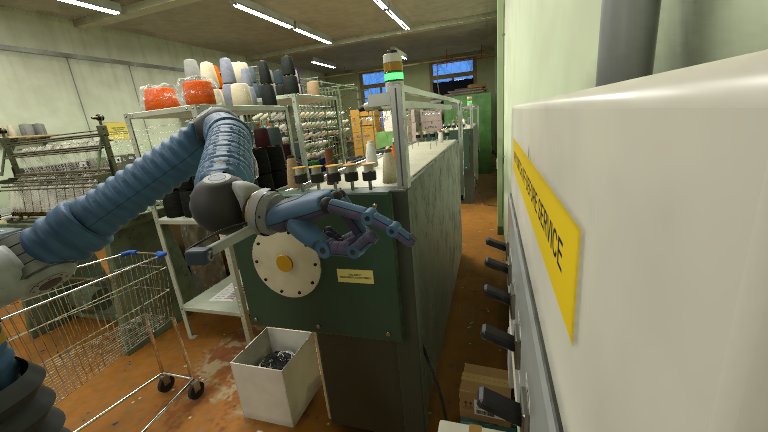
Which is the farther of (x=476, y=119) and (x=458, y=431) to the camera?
(x=476, y=119)

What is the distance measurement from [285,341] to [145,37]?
699.3cm

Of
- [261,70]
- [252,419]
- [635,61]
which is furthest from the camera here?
[261,70]

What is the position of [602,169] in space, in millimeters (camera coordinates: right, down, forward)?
(52, -11, 80)

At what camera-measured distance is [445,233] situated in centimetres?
245.1

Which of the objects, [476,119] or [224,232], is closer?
[224,232]

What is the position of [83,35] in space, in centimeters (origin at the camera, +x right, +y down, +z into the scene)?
(-473.6, -284.4, 529.2)

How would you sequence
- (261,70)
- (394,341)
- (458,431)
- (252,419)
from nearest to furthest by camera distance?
(458,431) < (394,341) < (252,419) < (261,70)

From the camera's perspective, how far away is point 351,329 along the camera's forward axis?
4.833 feet

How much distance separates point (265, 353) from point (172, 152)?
5.232 ft

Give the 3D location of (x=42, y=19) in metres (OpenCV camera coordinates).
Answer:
(-4.892, -2.815, 4.811)

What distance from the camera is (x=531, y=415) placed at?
188 mm

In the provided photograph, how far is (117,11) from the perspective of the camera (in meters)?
4.734

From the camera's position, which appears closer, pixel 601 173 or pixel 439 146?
pixel 601 173

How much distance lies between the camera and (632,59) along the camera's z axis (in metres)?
0.213

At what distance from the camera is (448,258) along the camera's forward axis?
2608 mm

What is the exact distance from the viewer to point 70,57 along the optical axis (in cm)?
507.8

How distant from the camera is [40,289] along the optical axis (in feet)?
2.507

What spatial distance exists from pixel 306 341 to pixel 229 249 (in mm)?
850

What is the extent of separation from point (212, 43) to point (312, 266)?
7.750 m

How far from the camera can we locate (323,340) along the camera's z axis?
1.600m

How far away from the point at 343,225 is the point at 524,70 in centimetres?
92.8

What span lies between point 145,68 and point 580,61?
7856 millimetres
